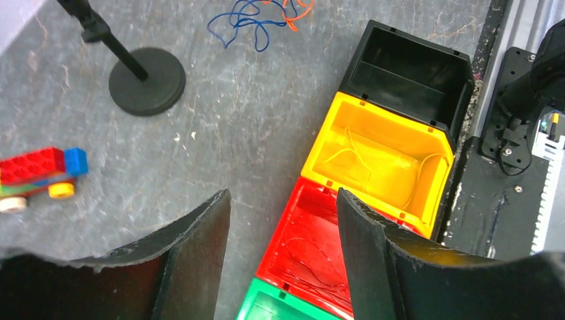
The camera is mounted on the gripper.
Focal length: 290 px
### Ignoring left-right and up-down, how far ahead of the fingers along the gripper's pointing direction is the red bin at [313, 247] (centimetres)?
around 7.7 centimetres

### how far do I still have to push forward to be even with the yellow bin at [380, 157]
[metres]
around 0.191 metres

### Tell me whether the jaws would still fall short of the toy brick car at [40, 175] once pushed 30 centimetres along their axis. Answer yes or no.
no

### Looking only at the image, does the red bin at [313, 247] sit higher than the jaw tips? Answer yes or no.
no

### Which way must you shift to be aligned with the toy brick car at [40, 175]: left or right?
left

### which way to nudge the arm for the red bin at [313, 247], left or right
right

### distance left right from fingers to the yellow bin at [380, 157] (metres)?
right 0.139 metres

